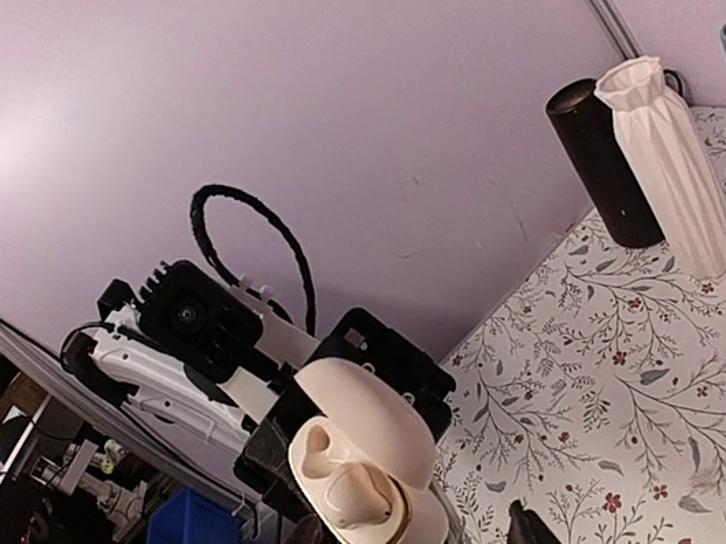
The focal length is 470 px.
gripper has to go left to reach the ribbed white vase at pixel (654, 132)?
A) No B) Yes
A
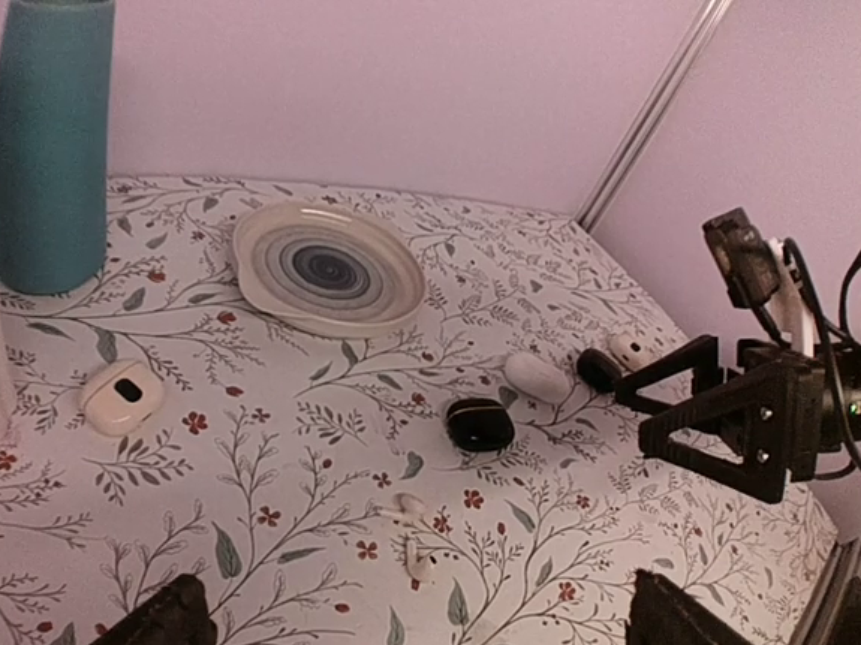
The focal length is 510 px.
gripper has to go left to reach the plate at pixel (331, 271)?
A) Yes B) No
A
